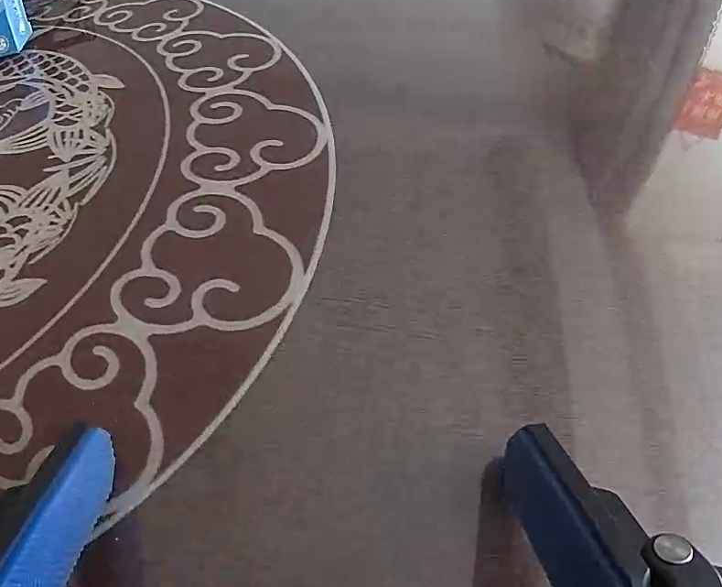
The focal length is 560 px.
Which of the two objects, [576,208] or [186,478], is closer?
[186,478]

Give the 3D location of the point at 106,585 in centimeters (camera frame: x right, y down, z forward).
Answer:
(-5.2, 6.3, 9.9)

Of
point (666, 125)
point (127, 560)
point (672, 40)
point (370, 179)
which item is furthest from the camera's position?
point (672, 40)

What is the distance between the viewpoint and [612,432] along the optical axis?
131 mm

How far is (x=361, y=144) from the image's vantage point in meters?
0.185

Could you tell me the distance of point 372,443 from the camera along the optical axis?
0.411 ft

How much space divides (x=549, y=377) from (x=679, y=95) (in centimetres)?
18.6

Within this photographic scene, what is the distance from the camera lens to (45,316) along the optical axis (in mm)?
136

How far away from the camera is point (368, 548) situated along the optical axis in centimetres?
11.1

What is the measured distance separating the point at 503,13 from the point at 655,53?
3.49 inches

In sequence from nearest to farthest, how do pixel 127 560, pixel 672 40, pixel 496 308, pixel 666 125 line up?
pixel 127 560 < pixel 496 308 < pixel 666 125 < pixel 672 40

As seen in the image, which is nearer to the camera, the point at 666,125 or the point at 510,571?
the point at 510,571

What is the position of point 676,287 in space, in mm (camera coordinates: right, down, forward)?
(102, -2, 161)

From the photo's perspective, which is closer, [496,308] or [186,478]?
[186,478]

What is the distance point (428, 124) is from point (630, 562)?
0.525 feet

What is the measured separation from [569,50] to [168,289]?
215mm

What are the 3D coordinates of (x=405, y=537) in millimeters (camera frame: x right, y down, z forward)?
(10, 52, 113)

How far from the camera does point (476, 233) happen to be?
165mm

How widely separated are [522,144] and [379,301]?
8.9cm

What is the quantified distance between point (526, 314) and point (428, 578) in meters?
0.075

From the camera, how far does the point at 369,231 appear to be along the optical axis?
0.534 ft

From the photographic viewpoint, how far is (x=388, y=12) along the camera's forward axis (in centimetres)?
24.7

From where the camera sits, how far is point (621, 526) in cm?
8.1
